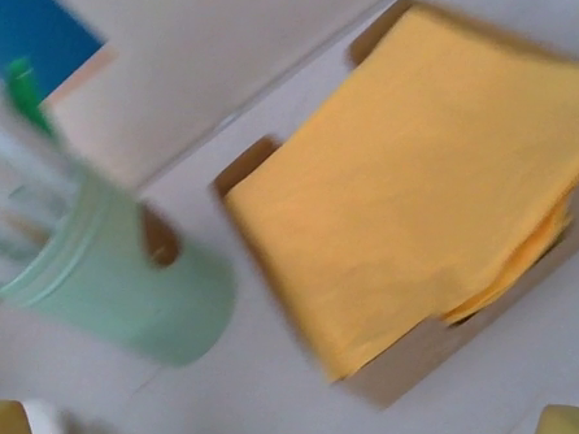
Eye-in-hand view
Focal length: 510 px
**What distance is the spot at pixel (x=558, y=76) from the camera at (cm)?**
The spot at pixel (x=558, y=76) sits about 28.2 cm away.

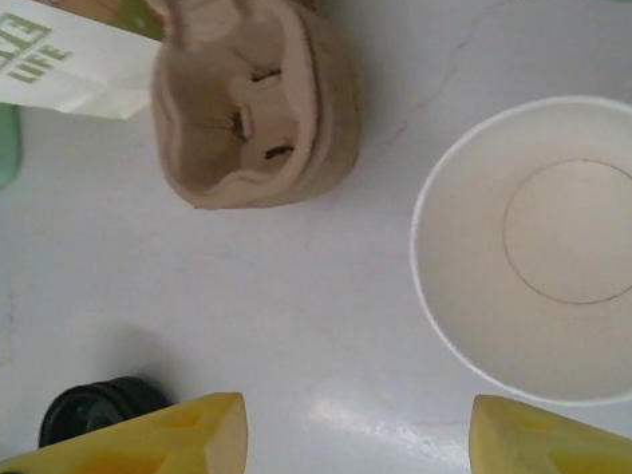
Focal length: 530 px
**What distance is the cardboard carrier at (x=253, y=83) from the camera at (cm)?**
The cardboard carrier at (x=253, y=83) sits about 31.3 cm away.

